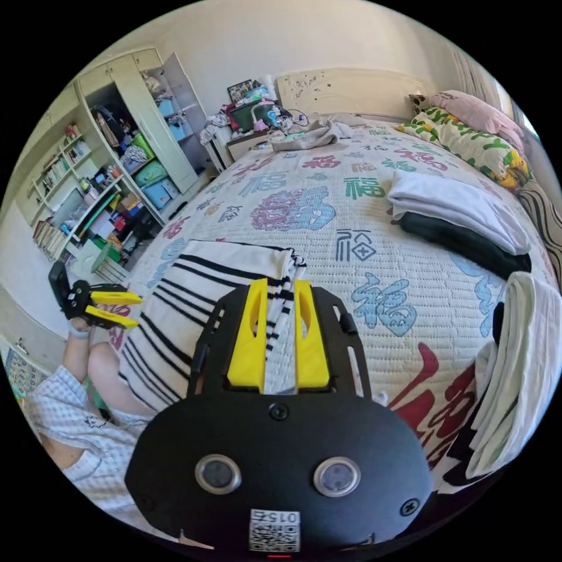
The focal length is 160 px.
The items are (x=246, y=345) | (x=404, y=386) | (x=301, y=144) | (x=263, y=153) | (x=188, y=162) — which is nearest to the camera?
(x=246, y=345)

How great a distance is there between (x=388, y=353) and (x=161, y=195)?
2.707 meters

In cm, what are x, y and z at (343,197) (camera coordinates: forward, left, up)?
(33.6, -14.7, 20.2)

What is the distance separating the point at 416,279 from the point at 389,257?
0.057m

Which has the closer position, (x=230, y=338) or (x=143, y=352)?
(x=230, y=338)

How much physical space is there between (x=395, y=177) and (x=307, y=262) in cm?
29.2

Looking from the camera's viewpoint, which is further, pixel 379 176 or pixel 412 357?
pixel 379 176

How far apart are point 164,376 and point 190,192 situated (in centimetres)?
265.1

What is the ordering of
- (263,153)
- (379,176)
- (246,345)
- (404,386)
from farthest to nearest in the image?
(263,153), (379,176), (404,386), (246,345)

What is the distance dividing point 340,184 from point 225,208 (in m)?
0.341

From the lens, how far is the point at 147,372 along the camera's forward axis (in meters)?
0.222

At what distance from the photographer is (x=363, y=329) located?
19.5 cm

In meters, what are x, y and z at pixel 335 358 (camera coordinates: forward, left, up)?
(0.066, -0.024, -0.033)

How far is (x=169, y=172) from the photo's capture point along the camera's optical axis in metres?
1.599

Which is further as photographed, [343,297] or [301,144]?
[301,144]

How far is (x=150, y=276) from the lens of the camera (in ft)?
1.347

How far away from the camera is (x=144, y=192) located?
1479mm

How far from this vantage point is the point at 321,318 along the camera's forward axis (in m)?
0.086

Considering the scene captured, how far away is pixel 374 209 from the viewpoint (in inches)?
11.49

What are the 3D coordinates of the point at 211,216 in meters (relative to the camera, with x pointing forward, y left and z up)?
(0.465, 0.219, 0.214)

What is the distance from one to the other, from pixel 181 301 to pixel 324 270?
269 mm

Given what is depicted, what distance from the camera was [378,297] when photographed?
8.11 inches

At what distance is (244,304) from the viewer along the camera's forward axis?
0.308 feet
